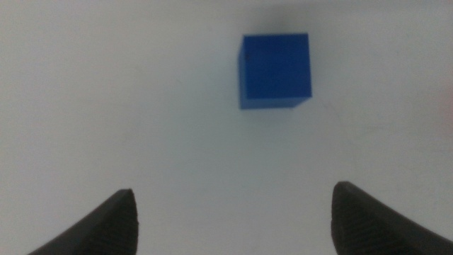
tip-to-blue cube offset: 33mm right / 36mm up / 148mm forward
